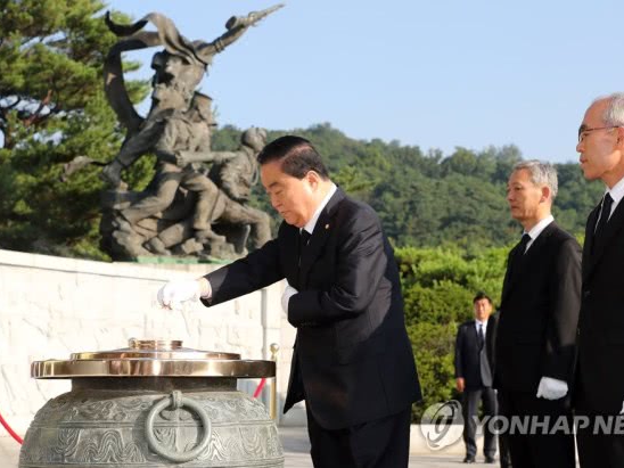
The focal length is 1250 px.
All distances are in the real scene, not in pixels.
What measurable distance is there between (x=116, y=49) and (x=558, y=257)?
13.1m

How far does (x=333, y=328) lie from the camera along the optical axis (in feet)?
14.2

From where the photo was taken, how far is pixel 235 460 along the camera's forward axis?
3.90 meters

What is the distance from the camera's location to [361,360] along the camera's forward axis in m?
4.32

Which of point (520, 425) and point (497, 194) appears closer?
point (520, 425)

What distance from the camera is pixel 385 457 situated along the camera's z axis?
14.2ft

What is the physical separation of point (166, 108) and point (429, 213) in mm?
27099

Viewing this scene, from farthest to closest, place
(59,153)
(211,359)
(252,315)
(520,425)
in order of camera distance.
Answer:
(59,153) > (252,315) > (520,425) > (211,359)

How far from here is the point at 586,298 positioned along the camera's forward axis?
162 inches

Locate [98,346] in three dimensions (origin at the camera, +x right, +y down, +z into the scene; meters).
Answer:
(-2.30, 1.21, 13.44)

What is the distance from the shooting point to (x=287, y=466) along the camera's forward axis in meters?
9.81

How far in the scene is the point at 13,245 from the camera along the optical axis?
76.1 ft

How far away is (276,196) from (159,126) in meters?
12.6

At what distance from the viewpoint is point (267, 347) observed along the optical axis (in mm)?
15255

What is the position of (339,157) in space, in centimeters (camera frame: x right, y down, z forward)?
(118, -322, 5271)

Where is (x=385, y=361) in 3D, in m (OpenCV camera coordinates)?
(0.26, 0.45, 4.36)

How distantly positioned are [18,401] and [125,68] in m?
16.0

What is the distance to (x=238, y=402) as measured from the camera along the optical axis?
4.04m

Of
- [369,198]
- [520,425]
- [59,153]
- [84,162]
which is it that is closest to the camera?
[520,425]

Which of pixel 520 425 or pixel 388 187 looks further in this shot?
pixel 388 187

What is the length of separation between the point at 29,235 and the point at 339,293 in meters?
19.5

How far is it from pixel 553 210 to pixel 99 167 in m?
24.6

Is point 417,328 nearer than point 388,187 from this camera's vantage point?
Yes
